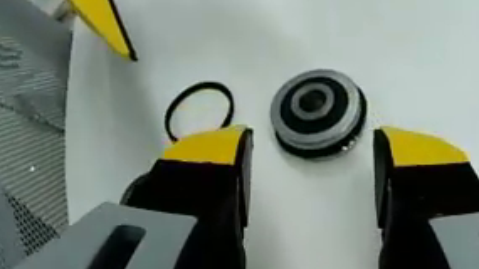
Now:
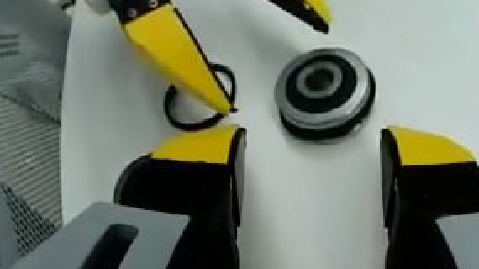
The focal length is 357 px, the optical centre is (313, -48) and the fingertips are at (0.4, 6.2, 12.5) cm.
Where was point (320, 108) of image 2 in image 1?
[313, 129]
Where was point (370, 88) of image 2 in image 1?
[361, 108]
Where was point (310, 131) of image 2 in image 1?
[305, 151]
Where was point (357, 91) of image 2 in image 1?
[348, 111]
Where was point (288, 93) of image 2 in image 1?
[283, 114]
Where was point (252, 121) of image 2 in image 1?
[255, 131]
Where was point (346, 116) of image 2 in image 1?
[339, 135]
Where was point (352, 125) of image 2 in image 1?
[344, 143]
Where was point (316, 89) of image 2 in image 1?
[310, 111]
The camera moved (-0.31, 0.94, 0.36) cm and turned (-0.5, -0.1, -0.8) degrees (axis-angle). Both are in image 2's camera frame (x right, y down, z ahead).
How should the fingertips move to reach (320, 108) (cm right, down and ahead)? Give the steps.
Match in image 1: (313, 129)
Lens distortion: too large to triangulate
Estimated depth: about 13.3 cm
Right of the camera: about 0.3 cm
Down from the camera: about 6.2 cm
From the fingertips = (right, down, depth) - fingertips = (0.3, 6.2, 13.3) - (0.4, 6.2, 12.5) = (-0.1, 0.0, 0.8) cm
Between the fingers? maybe
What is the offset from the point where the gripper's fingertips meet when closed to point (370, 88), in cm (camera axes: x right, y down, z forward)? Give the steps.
Match in image 1: (361, 108)
Lens distortion: too large to triangulate
Estimated depth: about 14.0 cm
Right of the camera: about 2.4 cm
Down from the camera: about 5.7 cm
From the fingertips = (right, down, depth) - fingertips = (2.4, 5.7, 14.0) - (0.4, 6.2, 12.5) = (2.0, -0.5, 1.5) cm
Between the fingers? maybe
